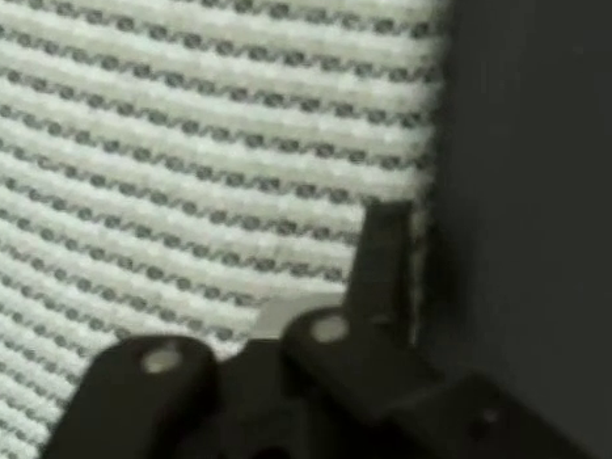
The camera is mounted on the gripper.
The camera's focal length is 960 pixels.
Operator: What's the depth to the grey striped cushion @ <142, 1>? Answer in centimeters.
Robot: 16.6 cm
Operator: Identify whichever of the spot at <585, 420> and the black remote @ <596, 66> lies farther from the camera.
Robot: The spot at <585, 420>
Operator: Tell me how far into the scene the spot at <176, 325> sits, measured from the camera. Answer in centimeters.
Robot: 18.6 cm
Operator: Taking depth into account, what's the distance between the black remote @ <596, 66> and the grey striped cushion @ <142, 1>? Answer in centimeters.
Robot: 7.7 cm
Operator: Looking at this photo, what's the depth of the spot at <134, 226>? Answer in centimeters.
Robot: 18.2 cm
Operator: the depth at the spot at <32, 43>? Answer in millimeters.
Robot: 179 mm
